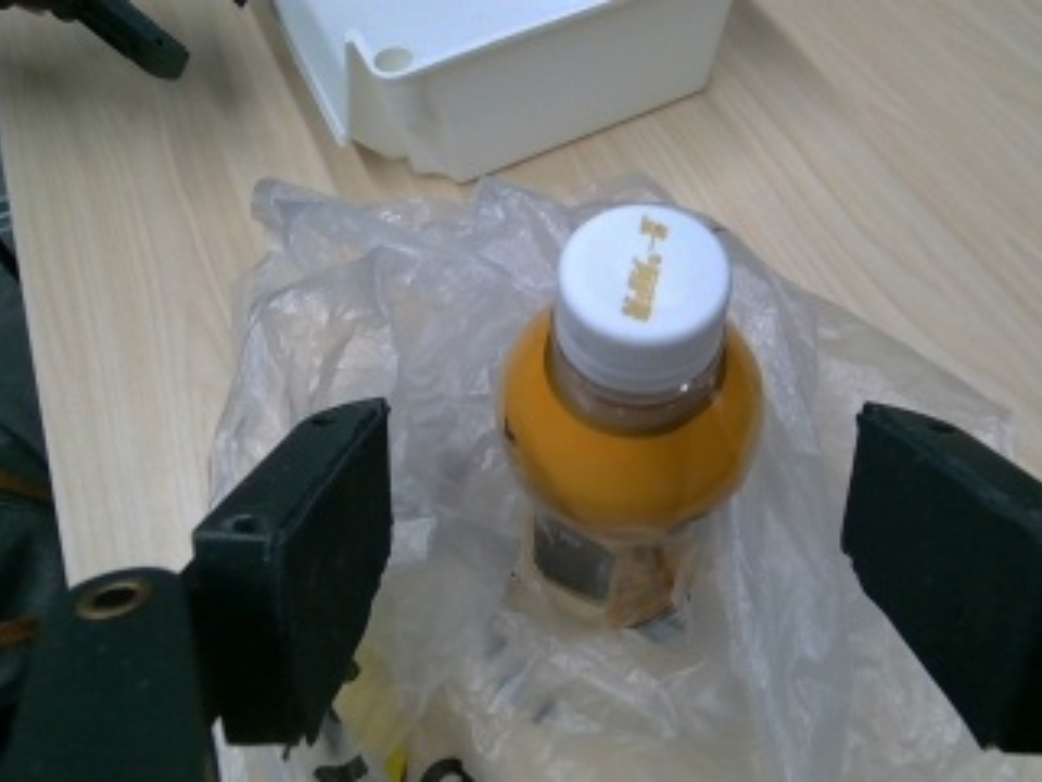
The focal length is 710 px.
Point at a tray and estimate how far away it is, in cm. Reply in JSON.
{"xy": [512, 73], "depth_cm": 29.9}
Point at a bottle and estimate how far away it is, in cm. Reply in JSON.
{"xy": [633, 441], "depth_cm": 13.7}
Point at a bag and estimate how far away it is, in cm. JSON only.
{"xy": [398, 327], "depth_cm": 20.2}
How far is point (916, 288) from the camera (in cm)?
31.6
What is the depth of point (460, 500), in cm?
20.8
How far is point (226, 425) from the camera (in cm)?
20.0
